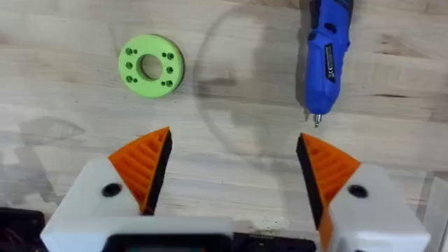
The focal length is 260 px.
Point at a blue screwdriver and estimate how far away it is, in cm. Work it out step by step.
Position in the image: (329, 41)
Endpoints: (307, 62), (342, 64)
Span in pixels = sqrt((342 - 307)^2 + (64 - 62)^2) = 35 px
Actual span: about 4.5 cm
Depth = focal length * actual span / span in pixels = 260 * 4.5 / 35 = 33.4 cm
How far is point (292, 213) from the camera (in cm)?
45.3
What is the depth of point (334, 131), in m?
0.403
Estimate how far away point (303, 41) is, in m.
0.364
